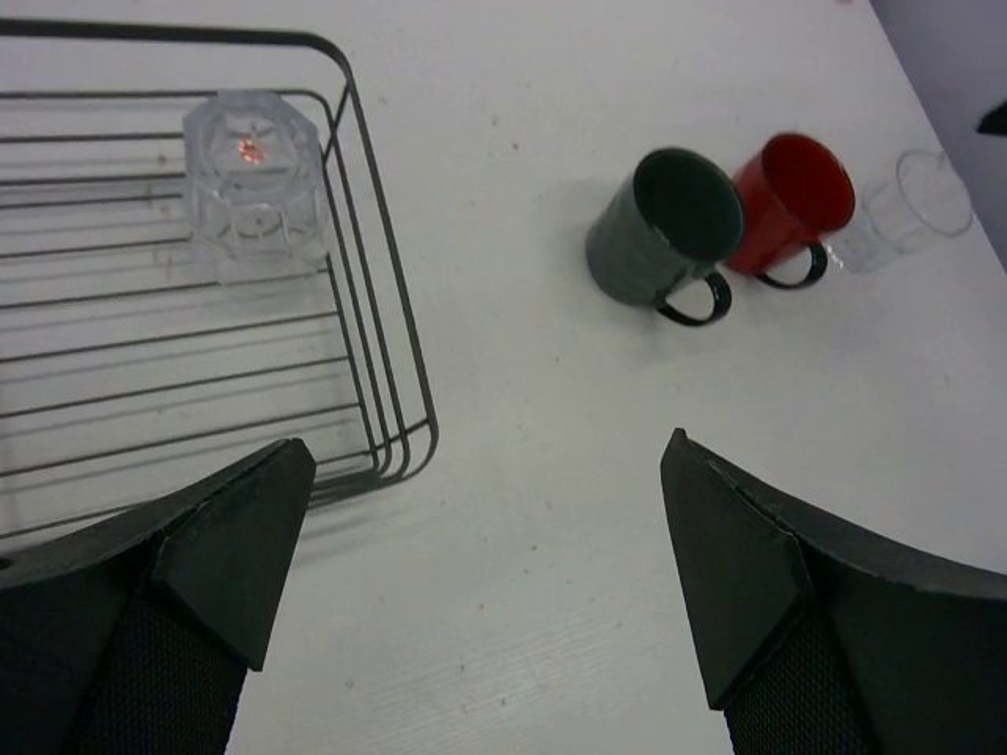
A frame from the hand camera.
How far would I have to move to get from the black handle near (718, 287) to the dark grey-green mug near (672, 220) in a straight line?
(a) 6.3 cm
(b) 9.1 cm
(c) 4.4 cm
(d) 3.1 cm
(b) 9.1 cm

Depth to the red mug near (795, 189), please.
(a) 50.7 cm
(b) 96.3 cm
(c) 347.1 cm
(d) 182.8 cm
(a) 50.7 cm

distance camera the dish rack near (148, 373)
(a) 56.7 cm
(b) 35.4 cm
(b) 35.4 cm

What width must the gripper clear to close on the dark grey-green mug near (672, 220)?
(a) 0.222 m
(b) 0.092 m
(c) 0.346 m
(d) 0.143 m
(b) 0.092 m

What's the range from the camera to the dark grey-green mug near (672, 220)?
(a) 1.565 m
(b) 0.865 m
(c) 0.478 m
(c) 0.478 m

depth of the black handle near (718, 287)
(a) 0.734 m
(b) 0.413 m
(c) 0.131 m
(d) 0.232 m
(b) 0.413 m

